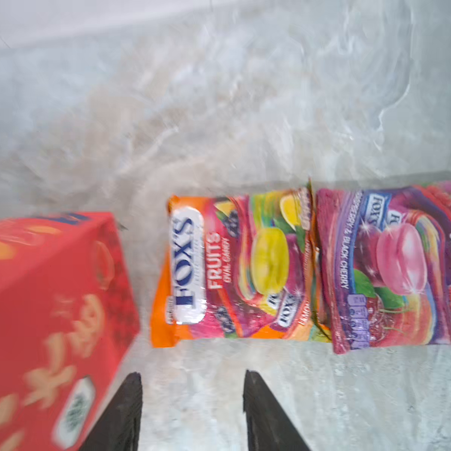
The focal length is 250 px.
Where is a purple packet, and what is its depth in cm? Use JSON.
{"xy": [422, 269], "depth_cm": 18.7}
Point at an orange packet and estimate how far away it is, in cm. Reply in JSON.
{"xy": [234, 269], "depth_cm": 21.1}
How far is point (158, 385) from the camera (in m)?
0.233
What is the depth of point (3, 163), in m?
0.335
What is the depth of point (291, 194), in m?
0.221
